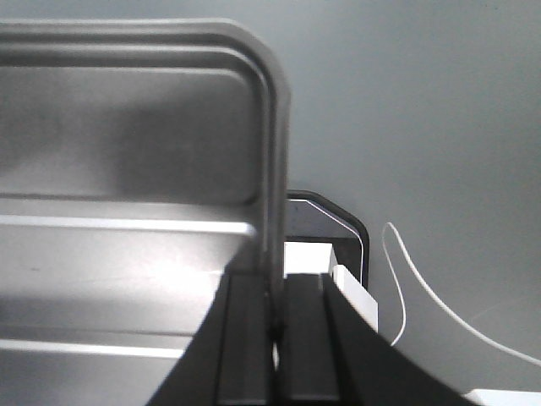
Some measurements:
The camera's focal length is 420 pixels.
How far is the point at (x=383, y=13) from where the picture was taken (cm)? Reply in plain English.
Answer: The point at (x=383, y=13) sits 103.6 cm from the camera.
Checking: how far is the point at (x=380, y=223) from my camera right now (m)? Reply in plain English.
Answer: Relative to the camera, the point at (x=380, y=223) sits at a depth of 1.003 m.
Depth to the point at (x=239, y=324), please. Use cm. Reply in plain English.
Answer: The point at (x=239, y=324) lies at roughly 9.7 cm from the camera.
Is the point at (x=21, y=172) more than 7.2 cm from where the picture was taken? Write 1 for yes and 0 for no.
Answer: 1
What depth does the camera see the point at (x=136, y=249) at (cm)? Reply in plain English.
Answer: The distance between the lens and the point at (x=136, y=249) is 14.9 cm.
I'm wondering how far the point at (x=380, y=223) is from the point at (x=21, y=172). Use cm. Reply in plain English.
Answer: The vector from the point at (x=21, y=172) to the point at (x=380, y=223) has a length of 93.1 cm.
